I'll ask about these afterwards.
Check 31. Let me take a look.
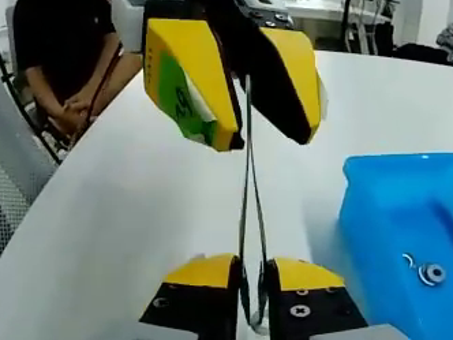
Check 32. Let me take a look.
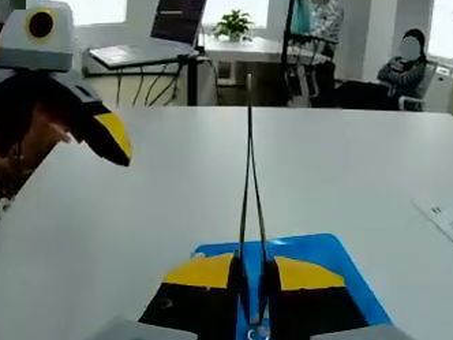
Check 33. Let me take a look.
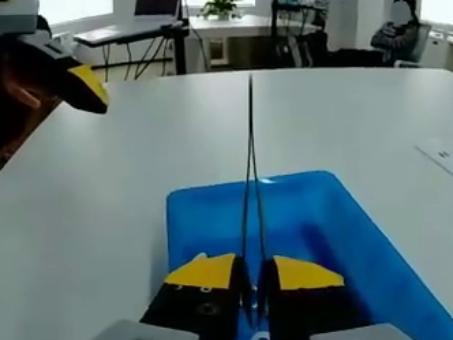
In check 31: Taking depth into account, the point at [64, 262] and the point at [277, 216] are 162 mm apart.
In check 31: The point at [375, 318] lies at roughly 136 mm from the camera.
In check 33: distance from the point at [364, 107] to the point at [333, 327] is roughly 475 mm
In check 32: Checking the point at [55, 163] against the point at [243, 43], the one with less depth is the point at [55, 163].
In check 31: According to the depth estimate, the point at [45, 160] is 255 mm from the camera.
